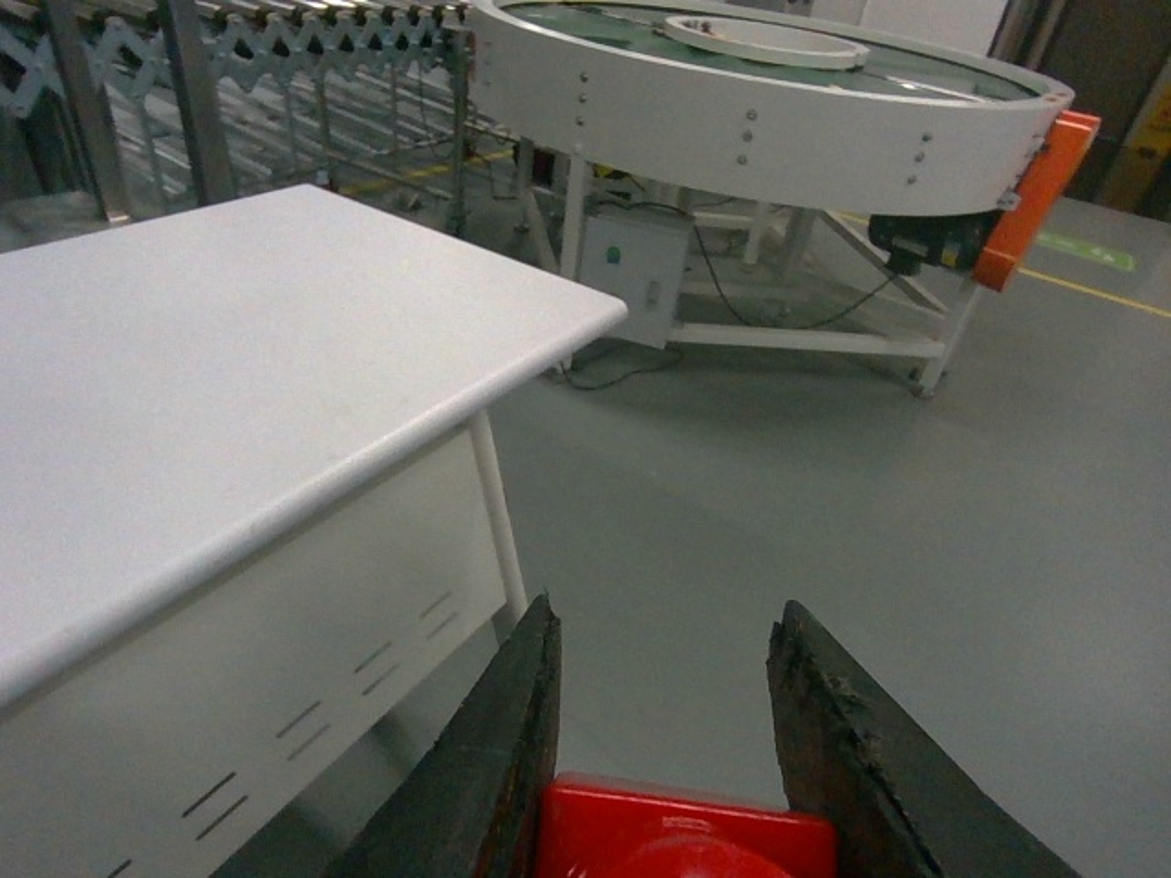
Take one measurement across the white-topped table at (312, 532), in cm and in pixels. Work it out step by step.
Physical span ≈ 69.2 cm
Edge pixels: (312, 187), (312, 785)
Span in the image = 785 − 187 = 598 px
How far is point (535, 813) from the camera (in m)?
0.08
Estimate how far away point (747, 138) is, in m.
1.53
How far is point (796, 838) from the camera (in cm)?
8.6
